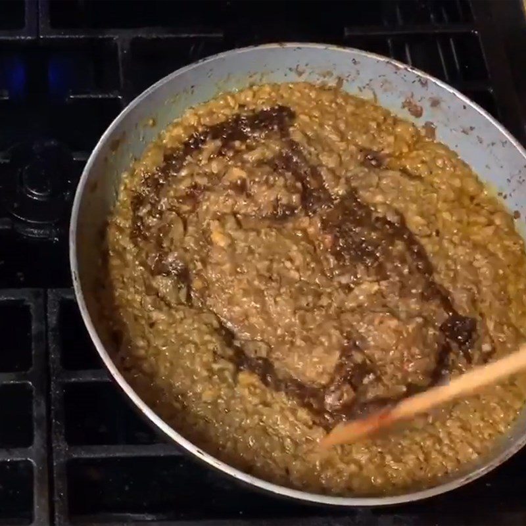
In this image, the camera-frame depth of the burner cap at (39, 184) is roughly 90.1 centimetres.
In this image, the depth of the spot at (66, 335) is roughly 86.9 centimetres.
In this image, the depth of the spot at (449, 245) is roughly 92.1 centimetres.
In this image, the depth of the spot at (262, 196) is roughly 91.3 centimetres.
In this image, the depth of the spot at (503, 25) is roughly 99.7 centimetres.
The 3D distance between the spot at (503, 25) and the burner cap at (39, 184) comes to 38.5 centimetres.
